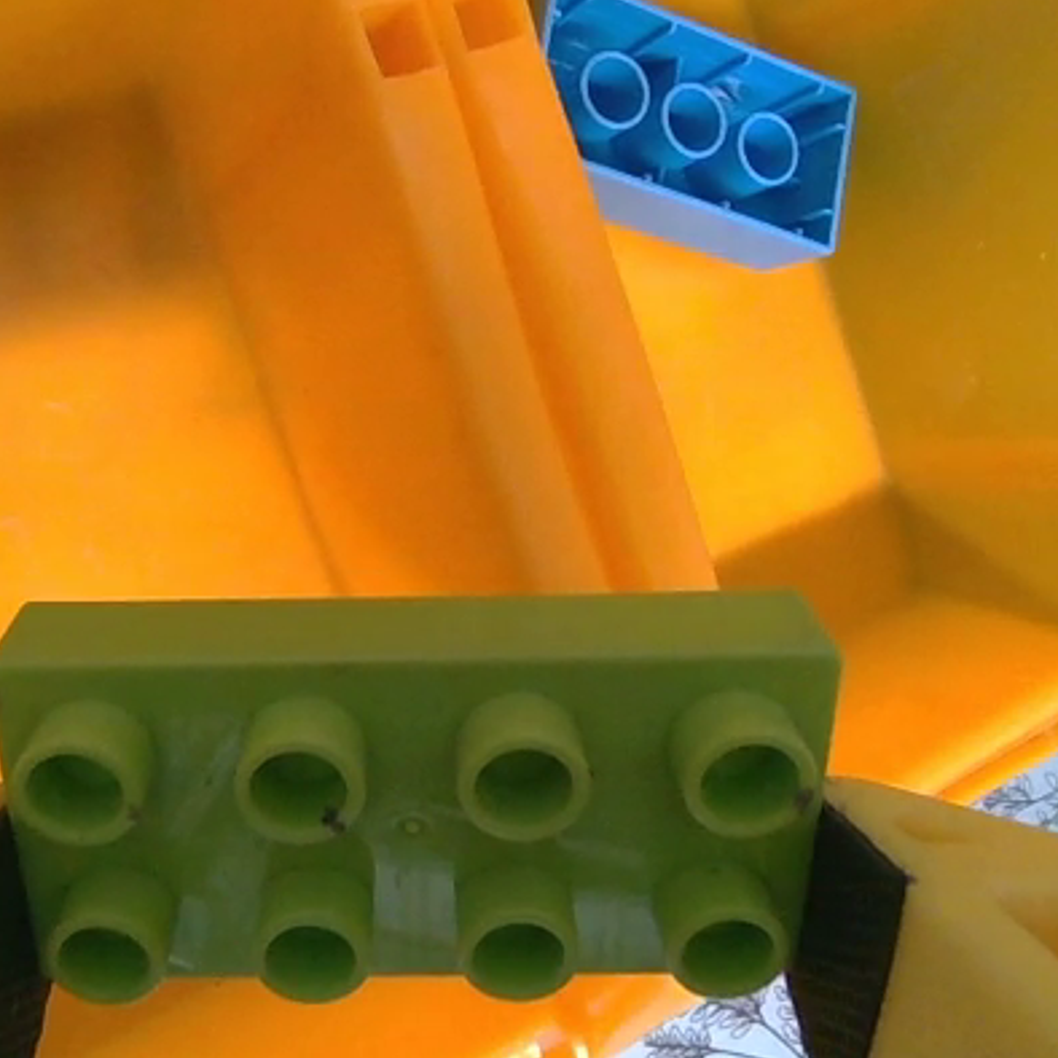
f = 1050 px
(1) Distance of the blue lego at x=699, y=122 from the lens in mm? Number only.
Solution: 181
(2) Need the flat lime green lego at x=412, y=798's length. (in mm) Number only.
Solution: 61
